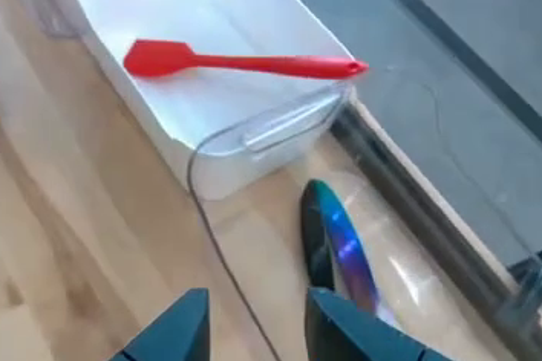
[request] Answer right or left: where is the red spatula at (238, 63) relative to the dark-blue utensil at (333, 248) in the photo?
[reply] Left.
[request] In screen terms, is the dark-blue utensil at (333, 248) up or down from the red spatula at (238, 63)?
[reply] Down.
